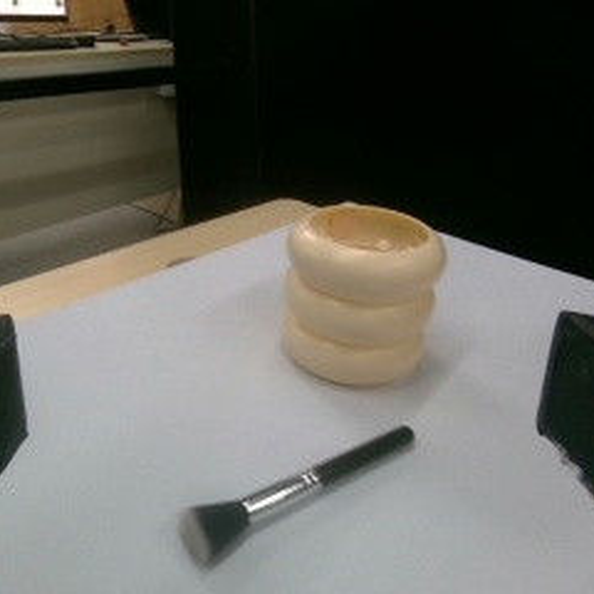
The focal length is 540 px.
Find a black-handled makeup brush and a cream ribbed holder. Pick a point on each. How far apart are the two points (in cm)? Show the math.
Black-handled makeup brush: at (216, 523), depth ≈ 24.8 cm
Cream ribbed holder: at (365, 253), depth ≈ 31.9 cm
Difference across the image ≈ 15.7 cm
Depth difference = 31.9 − 24.8 = 7.1 cm
Total distance = √(difference across the image² + depth difference²) = √(15.7² + 7.1²) = 17.2 cm
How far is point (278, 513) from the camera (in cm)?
27.4
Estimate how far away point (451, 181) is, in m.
1.032
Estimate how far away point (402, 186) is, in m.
1.132
